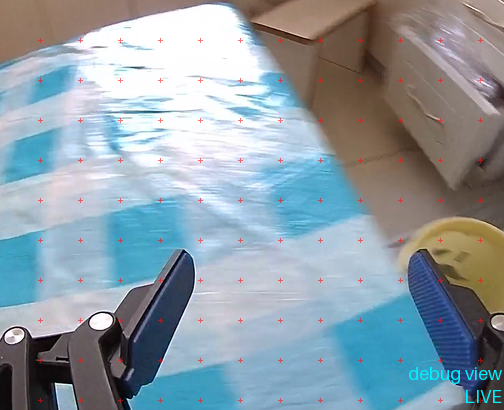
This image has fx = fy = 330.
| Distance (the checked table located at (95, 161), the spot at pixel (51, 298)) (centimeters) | 11.4 |
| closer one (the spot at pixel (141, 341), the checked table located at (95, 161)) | spot at pixel (141, 341) |
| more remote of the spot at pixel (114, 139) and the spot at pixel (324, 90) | spot at pixel (324, 90) |
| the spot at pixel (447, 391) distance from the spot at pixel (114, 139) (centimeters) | 28.7 |
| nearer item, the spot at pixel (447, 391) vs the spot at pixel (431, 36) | spot at pixel (447, 391) |
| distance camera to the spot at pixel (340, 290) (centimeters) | 17.4 |
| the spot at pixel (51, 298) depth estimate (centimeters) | 17.9 |
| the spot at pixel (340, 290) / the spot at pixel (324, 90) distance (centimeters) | 87.9 |
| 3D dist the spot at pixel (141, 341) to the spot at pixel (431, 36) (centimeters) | 71.8 |
